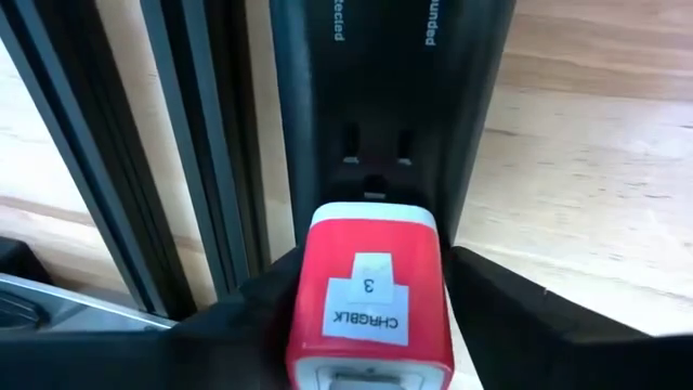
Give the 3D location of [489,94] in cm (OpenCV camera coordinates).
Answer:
(2.9, -2.1, 7.2)

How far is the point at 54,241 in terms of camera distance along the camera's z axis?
21.3cm

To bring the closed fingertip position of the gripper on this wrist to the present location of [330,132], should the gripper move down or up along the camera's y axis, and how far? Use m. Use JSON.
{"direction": "up", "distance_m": 0.033}

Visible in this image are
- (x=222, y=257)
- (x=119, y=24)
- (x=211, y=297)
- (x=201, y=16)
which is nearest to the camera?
(x=201, y=16)

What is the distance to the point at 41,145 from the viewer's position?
163 mm

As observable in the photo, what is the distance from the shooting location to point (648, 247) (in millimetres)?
117

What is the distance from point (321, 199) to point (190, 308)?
0.164 m

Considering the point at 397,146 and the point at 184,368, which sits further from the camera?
the point at 397,146

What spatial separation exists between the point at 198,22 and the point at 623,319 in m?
0.184

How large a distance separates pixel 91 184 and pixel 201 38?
9.3cm

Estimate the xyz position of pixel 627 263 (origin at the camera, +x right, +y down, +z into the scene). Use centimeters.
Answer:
(9.9, 2.3, 12.3)

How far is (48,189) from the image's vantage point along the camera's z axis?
0.182 meters

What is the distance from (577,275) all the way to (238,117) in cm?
13.7

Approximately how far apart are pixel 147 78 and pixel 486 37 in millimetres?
120

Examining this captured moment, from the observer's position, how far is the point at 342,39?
6.4 cm

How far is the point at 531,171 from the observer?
112 mm

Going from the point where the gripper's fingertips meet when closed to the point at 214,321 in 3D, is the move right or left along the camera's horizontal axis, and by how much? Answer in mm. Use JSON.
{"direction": "left", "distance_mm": 33}

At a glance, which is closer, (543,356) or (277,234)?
(543,356)

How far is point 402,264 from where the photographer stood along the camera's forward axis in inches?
2.88

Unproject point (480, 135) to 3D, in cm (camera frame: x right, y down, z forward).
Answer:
(2.9, -1.4, 7.8)

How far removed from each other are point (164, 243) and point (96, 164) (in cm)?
5.4

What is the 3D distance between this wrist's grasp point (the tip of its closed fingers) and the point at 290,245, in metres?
0.062

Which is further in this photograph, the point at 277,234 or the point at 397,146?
the point at 277,234

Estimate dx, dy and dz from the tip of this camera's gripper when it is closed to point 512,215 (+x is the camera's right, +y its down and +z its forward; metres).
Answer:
(0.047, -0.013, 0.014)

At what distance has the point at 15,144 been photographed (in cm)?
16.7

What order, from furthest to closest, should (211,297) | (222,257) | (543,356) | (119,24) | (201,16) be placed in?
1. (211,297)
2. (222,257)
3. (119,24)
4. (201,16)
5. (543,356)

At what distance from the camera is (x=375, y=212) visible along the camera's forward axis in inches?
3.21
